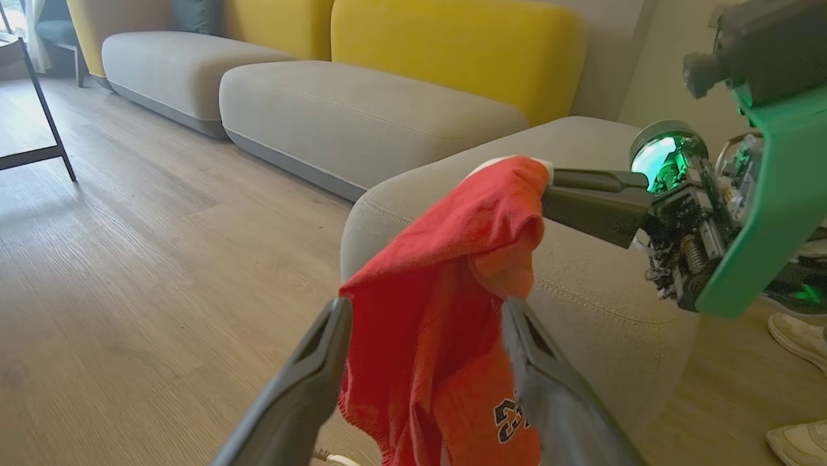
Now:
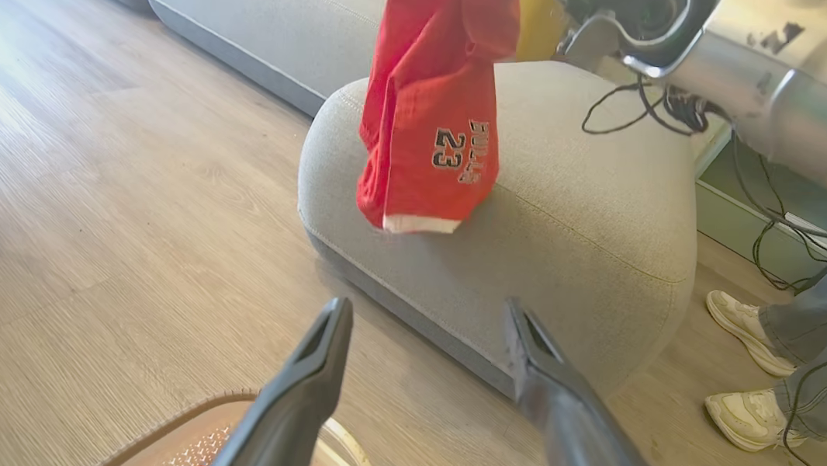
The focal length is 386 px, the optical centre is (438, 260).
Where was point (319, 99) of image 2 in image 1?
[360, 190]
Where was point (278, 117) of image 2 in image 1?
[331, 209]
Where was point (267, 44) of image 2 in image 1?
[317, 152]
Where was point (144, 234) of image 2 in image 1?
[229, 325]
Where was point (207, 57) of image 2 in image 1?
[273, 167]
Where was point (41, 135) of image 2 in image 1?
[151, 254]
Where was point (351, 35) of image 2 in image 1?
[380, 136]
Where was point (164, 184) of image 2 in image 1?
[242, 281]
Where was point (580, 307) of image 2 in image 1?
[575, 354]
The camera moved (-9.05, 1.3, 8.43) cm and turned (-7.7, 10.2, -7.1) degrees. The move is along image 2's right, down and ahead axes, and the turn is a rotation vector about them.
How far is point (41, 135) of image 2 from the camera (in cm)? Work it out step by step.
Same point in image 1: (151, 254)
Lens distortion: too large to triangulate
Depth ≈ 75.5 cm
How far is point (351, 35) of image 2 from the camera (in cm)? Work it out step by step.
Same point in image 1: (380, 136)
Lens distortion: small
Corrected for the turn = (380, 136) rotated by (7.7, -10.2, 7.1) degrees = (323, 58)
Parallax in x = 323 - 351 = -28 px
Pixels from centre = 323 - 438 = -115 px
Depth = (focal length * move right - pixels from centre * move ahead) / parallax = (386 * (-9.05) - (-115) * 8.43) / (-28) = (-3493.3 - (-969.45)) / (-28) = -2523.85 / (-28) = 90.1 cm
